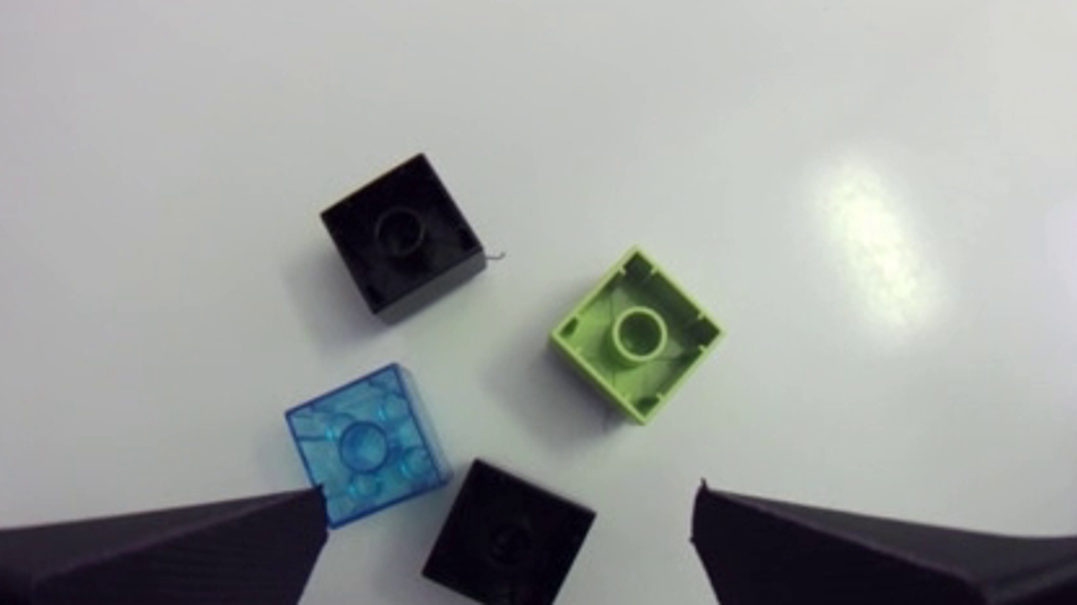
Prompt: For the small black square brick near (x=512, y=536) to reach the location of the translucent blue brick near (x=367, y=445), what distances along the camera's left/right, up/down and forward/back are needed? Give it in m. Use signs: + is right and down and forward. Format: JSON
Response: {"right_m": -0.035, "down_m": -0.021, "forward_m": 0.002}

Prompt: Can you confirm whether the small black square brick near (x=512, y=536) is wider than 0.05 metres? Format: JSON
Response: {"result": false}

